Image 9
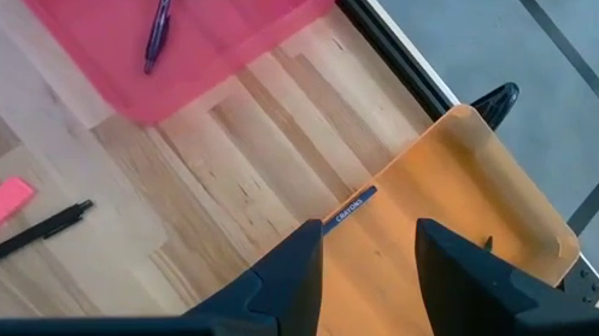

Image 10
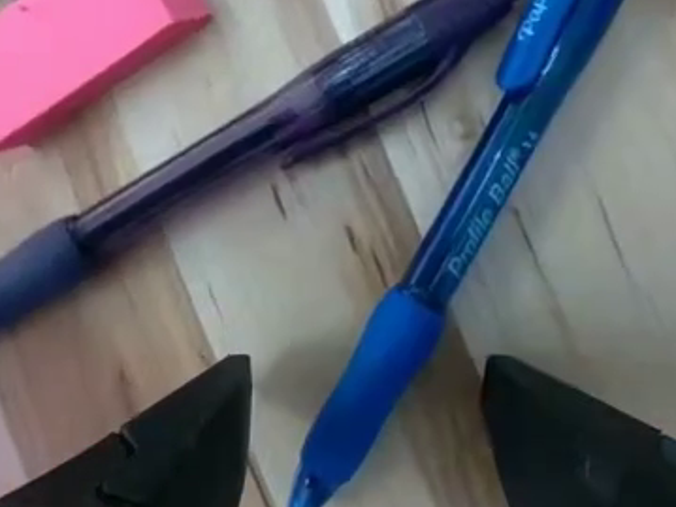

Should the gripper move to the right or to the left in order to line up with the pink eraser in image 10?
left
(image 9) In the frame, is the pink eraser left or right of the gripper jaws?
left
